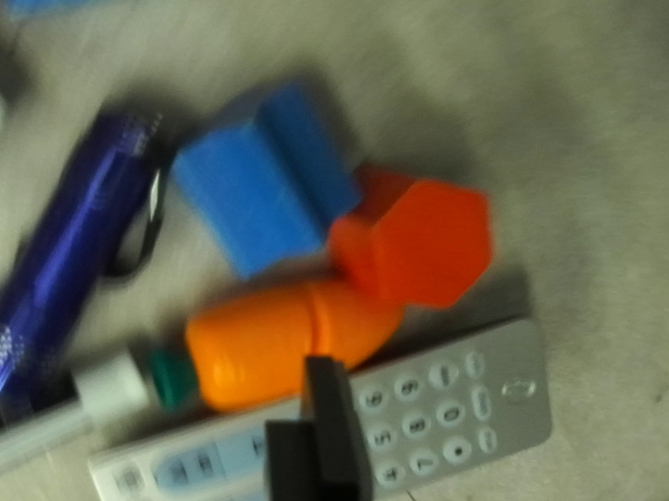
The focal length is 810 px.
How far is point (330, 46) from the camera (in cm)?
24.5
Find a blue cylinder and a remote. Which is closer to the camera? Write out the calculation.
Blue cylinder: pixel (11, 355), depth ≈ 22.3 cm
Remote: pixel (453, 409), depth ≈ 26.7 cm
Compare the depths: 22.3 < 26.7
Answer: blue cylinder
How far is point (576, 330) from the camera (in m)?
0.302
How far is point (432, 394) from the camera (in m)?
0.264
